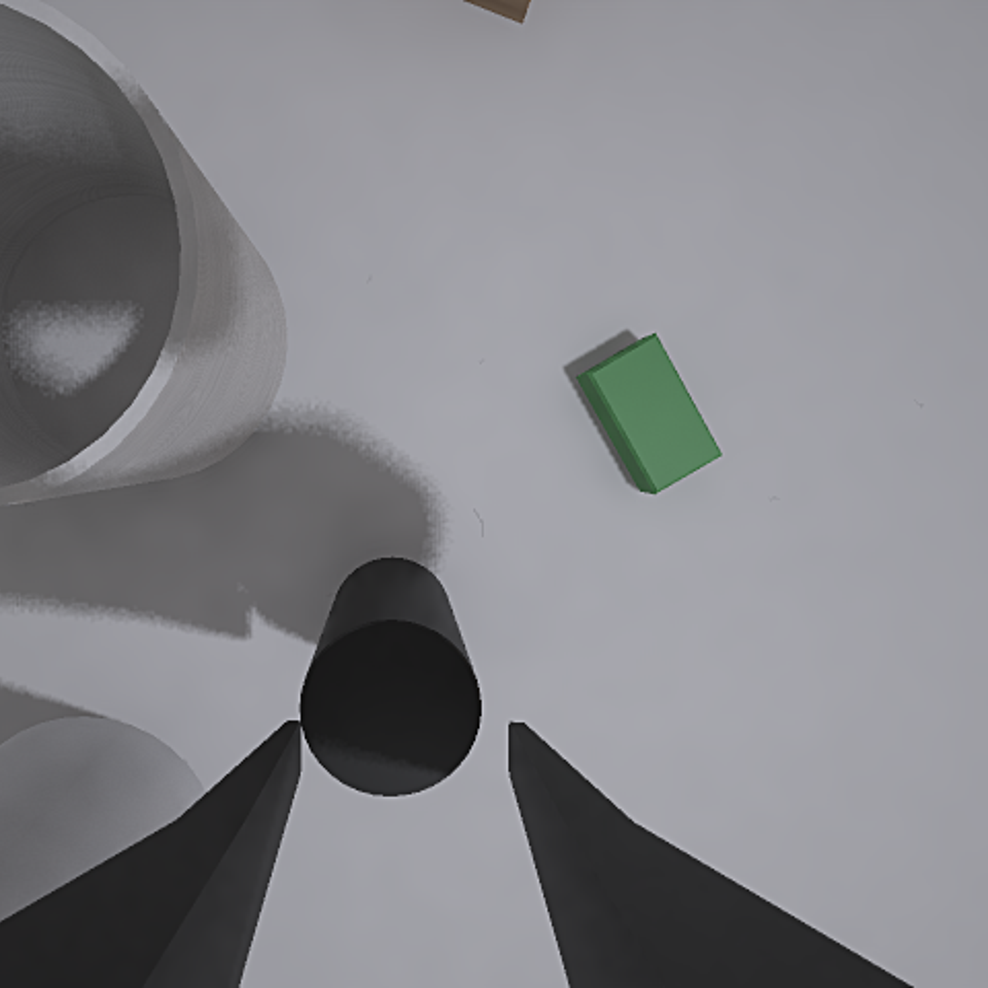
How do I get my jaws over to the block at (649, 414)? Need all three directions.
Options: left by 2.9 in, then down by 3.1 in, then forward by 2.0 in | right by 2.9 in, then down by 3.1 in, then forward by 2.0 in | right by 2.9 in, then up by 3.1 in, then forward by 2.0 in | left by 2.9 in, then up by 3.1 in, then forward by 2.0 in

right by 2.9 in, then up by 3.1 in, then forward by 2.0 in

Should you shift left or right to be lined up with the spot at pixel (492, 136)?
Options: left | right

right

how far forward along the gripper's pointing direction is the spot at pixel (492, 136) relative to the finger tips
Options: 2.3 in | 4.7 in

2.3 in

What three-part shift, in the hand's frame, reaches the cylinder at (390, 684)?

Left by 0.1 in, then up by 0.7 in, then back by 0.5 in

Forward gap along the gripper's pointing direction between gripper tips and the spot at pixel (412, 365)?
Options: 3.5 in | 5.1 in | 2.4 in | 1.7 in

2.4 in

Based on the wrist camera, what up or down move of the end effector aligns it with the spot at pixel (412, 365)?
Options: up by 3.8 in | down by 3.8 in

up by 3.8 in

How far sideways must you move the gripper to be aligned with the spot at pixel (412, 365)?

Right by 0.1 in

